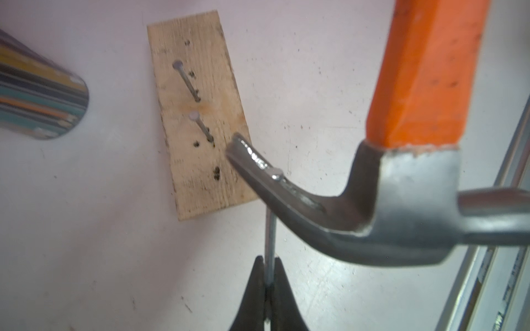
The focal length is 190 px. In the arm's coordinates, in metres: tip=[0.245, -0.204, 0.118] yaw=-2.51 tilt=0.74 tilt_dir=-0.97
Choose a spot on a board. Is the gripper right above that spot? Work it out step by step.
Board: pixel (210, 187)
Going straight down, the gripper lands at: (263, 242)
Offset right in the picture ≈ -0.048 m
Offset up in the picture ≈ 0.048 m
Picture right, in the arm's axes = (cos(yaw), sin(yaw)) = (cos(-2.51), sin(-2.51)) = (-0.807, -0.590)
Picture up, in the arm's axes = (-sin(yaw), cos(yaw)) = (0.590, -0.807)
Move = offset right × picture right + offset up × picture up = -0.048 × (-0.807, -0.590) + 0.048 × (0.590, -0.807) = (0.067, -0.010) m
New position = tip + move = (0.245, -0.204) + (0.067, -0.010) = (0.312, -0.214) m
Length of the move = √(0.067² + (-0.010)²) = 0.068 m
Lined up (within 0.02 m)? 0.068 ≥ 0.02, so no
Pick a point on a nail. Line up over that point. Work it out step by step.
Nail: pixel (177, 64)
Going straight down, the gripper lands at: (263, 242)
Offset right in the picture ≈ -0.067 m
Offset up in the picture ≈ 0.130 m
Picture right, in the arm's axes = (cos(yaw), sin(yaw)) = (cos(-2.51), sin(-2.51)) = (-0.807, -0.590)
Picture up, in the arm's axes = (-sin(yaw), cos(yaw)) = (0.590, -0.807)
Move = offset right × picture right + offset up × picture up = -0.067 × (-0.807, -0.590) + 0.130 × (0.590, -0.807) = (0.131, -0.065) m
New position = tip + move = (0.245, -0.204) + (0.131, -0.065) = (0.376, -0.269) m
Length of the move = √(0.131² + (-0.065)²) = 0.146 m
Lined up before moving (within 0.02 m)? 0.146 ≥ 0.02, so no
